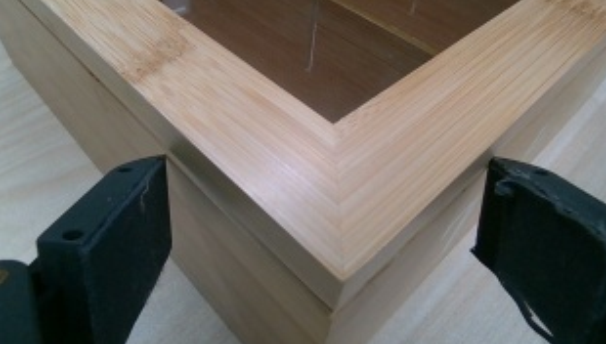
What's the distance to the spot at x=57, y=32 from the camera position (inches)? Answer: 4.1in.
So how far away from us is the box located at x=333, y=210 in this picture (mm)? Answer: 65mm.
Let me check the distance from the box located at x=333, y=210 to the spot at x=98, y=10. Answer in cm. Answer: 7.5cm.
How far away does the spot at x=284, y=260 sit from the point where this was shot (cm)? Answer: 6.9cm.
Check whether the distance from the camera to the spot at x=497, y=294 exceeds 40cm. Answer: No.
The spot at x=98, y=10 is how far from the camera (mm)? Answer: 96mm.
